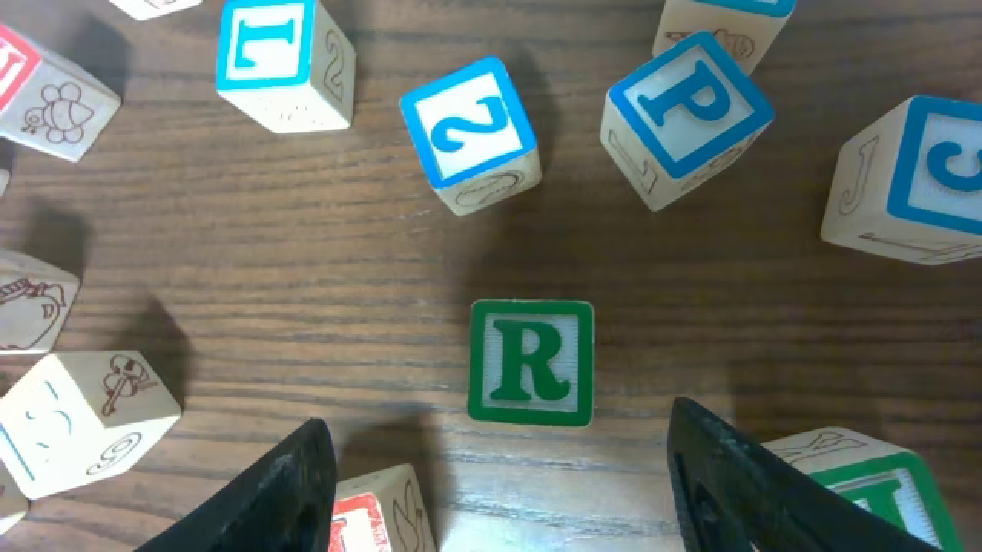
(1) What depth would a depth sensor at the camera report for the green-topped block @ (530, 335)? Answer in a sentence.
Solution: I'd say 4.7 inches.
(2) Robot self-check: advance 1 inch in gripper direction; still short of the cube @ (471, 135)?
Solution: yes
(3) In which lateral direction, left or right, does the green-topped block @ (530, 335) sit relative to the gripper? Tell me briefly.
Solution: Right, I think.
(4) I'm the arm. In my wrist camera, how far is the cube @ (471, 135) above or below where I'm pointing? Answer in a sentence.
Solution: Move 2.0 inches up.
